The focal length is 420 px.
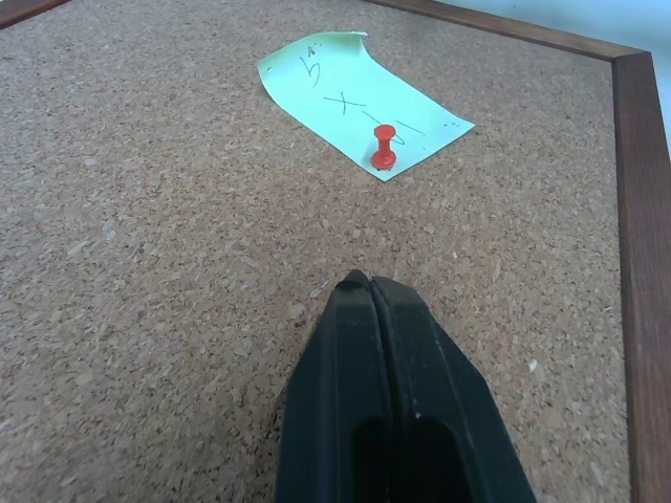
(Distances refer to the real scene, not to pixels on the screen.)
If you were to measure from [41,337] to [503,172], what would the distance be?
5.68 inches

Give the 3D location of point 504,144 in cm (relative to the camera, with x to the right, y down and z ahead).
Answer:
(6.4, -4.2, 15.4)

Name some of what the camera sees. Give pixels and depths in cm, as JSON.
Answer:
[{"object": "red pushpin", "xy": [385, 147], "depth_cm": 13.5}]

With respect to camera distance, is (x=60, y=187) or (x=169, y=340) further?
(x=60, y=187)

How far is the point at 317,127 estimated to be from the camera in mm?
151

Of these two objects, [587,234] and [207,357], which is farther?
[587,234]

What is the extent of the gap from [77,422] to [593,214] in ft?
0.51

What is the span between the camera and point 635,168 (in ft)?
0.49

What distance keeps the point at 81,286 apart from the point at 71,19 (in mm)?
160

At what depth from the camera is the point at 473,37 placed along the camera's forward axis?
0.21 m

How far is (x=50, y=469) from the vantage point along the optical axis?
78 mm

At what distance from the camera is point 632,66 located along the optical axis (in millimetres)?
203

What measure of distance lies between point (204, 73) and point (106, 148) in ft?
0.18

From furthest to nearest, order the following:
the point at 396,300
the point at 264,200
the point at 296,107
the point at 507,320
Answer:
the point at 296,107
the point at 264,200
the point at 507,320
the point at 396,300

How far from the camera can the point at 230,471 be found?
80 millimetres

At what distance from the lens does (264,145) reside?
143 millimetres

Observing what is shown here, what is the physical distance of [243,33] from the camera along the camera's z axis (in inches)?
7.67

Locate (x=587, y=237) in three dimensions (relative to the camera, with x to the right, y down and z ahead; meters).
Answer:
(0.078, -0.005, 0.127)
